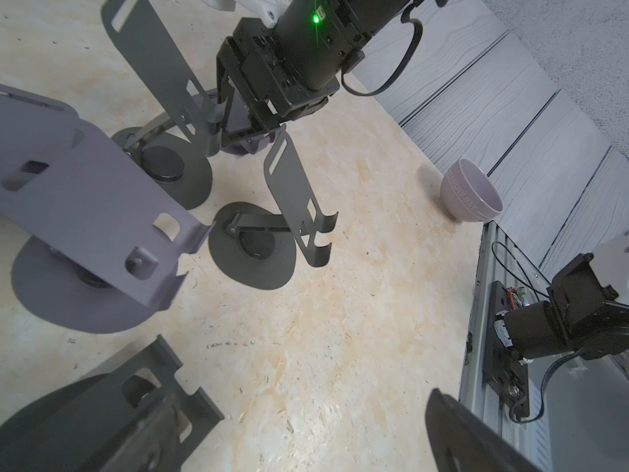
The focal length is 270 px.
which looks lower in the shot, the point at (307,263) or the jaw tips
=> In the shot, the jaw tips appear lower than the point at (307,263).
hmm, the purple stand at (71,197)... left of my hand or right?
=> Left, that's it.
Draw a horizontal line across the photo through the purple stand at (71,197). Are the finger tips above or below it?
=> In the photo, the finger tips are below the purple stand at (71,197).
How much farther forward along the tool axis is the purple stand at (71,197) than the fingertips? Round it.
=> That'd be 5 cm.
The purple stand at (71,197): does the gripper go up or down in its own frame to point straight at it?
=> Go up.
